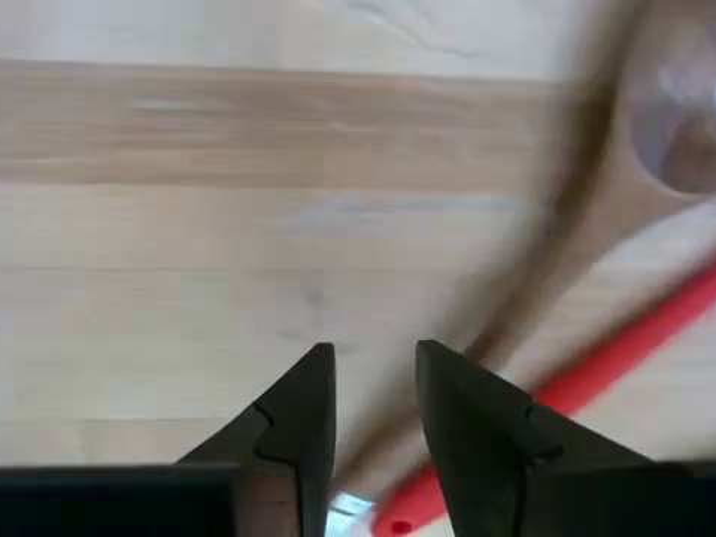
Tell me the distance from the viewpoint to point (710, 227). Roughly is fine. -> Approx. 14 cm
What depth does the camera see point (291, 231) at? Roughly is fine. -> Approx. 12 cm
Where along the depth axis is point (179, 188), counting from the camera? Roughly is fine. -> Approx. 11 cm
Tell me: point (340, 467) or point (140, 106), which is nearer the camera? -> Point (140, 106)
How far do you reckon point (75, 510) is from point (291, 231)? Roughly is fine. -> Approx. 9 cm
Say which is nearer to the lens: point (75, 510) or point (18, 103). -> Point (75, 510)
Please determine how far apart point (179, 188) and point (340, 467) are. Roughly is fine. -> Approx. 10 cm
